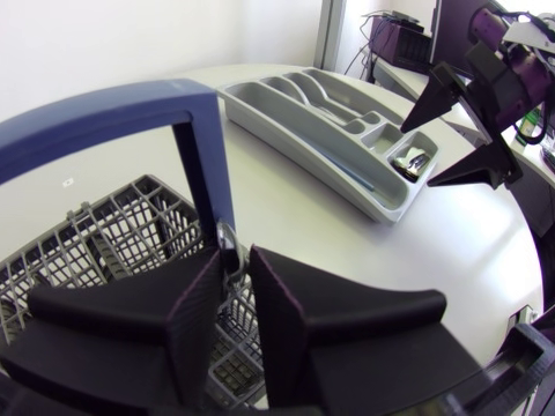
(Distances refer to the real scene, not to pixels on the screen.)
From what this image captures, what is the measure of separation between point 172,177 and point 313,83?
362mm

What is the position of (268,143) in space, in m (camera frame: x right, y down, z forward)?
(-0.012, -0.101, 0.405)

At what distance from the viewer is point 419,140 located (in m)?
0.459

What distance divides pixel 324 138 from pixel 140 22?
0.515 meters

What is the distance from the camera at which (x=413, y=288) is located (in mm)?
267

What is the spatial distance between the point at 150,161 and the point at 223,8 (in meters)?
0.570

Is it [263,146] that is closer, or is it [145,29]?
[263,146]

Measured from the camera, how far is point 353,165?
1.262ft

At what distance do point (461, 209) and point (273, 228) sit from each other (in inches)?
13.14

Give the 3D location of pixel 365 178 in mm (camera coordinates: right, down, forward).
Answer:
(133, -42, 374)

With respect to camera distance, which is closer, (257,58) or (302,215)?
(302,215)

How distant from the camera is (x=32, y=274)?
0.100 meters

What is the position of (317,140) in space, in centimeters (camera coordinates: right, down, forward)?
(6.7, -10.9, 41.5)

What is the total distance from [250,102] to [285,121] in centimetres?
8.5

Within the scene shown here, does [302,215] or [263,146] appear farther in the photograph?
[263,146]

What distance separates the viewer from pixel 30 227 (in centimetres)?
23.3

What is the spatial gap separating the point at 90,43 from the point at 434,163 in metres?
0.740

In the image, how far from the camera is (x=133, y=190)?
152 mm

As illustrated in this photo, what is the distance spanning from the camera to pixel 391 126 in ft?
1.436

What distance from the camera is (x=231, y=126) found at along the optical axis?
0.437m

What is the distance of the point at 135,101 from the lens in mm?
54

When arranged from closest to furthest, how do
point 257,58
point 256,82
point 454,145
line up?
point 256,82 < point 454,145 < point 257,58

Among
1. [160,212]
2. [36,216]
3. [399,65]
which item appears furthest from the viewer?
[399,65]
